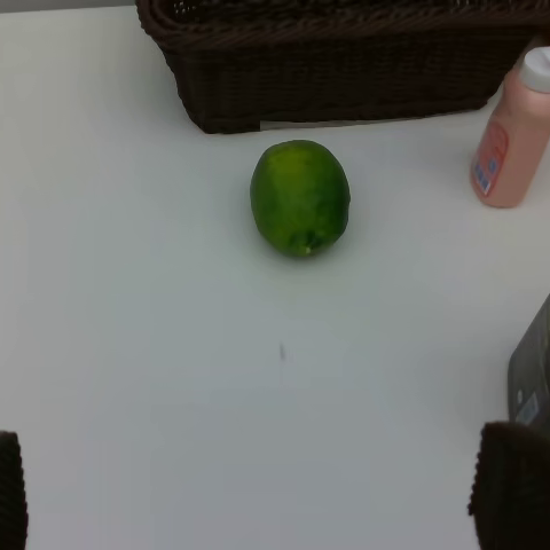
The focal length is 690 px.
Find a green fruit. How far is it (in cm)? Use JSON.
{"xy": [300, 198], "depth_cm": 41.9}
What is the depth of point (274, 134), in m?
0.527
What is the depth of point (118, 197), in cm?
49.2
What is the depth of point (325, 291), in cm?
43.6
